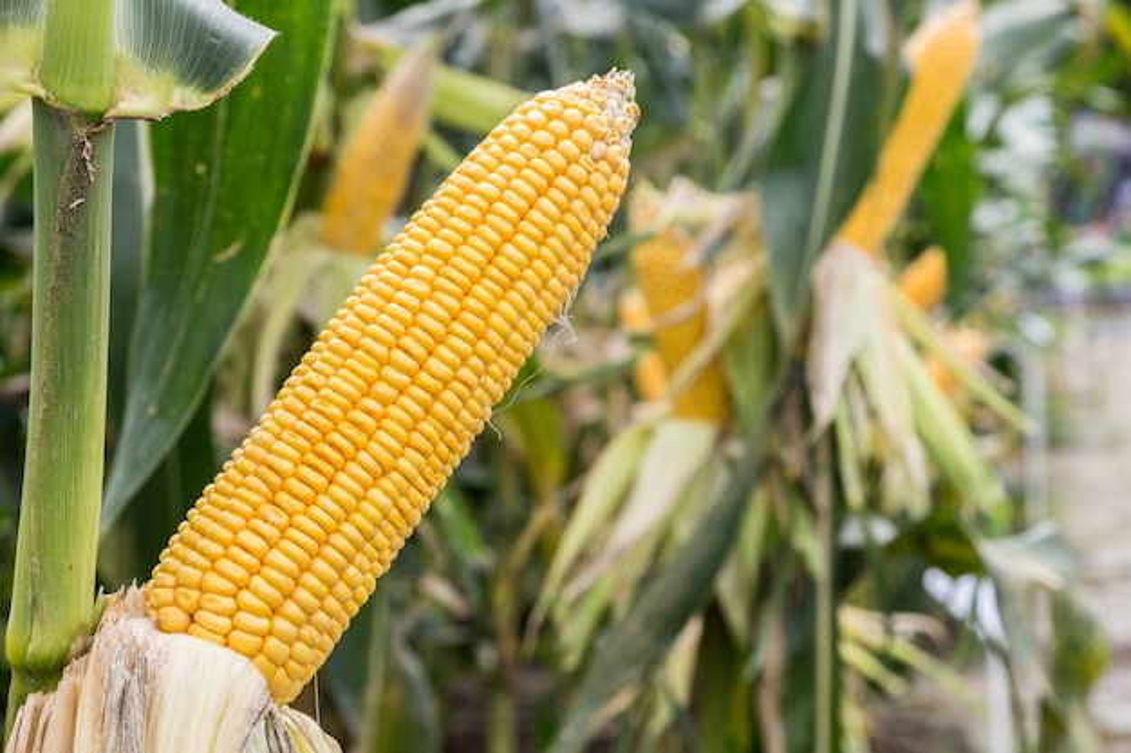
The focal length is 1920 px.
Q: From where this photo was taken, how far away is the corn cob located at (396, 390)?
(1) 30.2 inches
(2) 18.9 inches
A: 2
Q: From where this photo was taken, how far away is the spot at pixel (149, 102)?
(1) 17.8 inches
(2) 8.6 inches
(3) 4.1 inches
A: 1
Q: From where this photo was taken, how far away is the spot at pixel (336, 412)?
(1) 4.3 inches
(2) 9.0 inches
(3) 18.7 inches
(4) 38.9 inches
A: 3
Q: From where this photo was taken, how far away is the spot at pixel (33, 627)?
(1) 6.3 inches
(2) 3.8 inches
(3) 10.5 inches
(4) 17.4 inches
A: 4
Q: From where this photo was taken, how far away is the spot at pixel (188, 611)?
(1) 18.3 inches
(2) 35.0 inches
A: 1
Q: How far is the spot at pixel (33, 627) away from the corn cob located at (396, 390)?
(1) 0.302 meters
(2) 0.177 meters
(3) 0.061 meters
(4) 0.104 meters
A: 4
